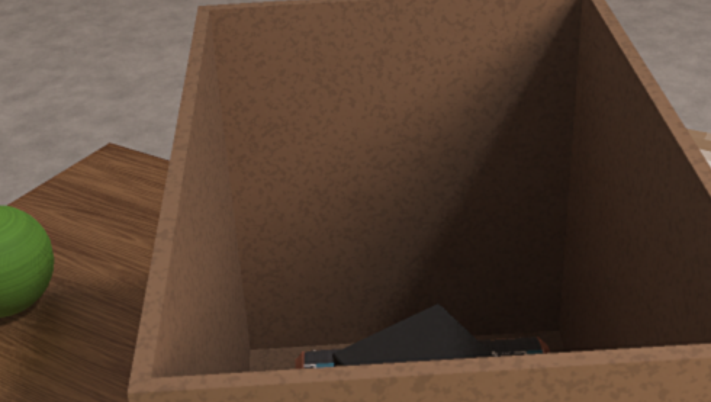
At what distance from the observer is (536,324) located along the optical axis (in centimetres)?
68.5

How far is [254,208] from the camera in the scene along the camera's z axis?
633mm

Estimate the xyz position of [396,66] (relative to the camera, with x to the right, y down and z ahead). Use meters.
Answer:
(0.021, -0.070, 0.594)

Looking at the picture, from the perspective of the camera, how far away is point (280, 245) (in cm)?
64.7

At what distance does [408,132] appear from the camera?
2.014ft

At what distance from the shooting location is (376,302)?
67.1 cm

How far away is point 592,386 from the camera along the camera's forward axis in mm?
328

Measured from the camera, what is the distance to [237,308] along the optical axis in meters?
0.616

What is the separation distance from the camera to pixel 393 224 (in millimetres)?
643

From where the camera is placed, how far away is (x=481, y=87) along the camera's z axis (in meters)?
0.602
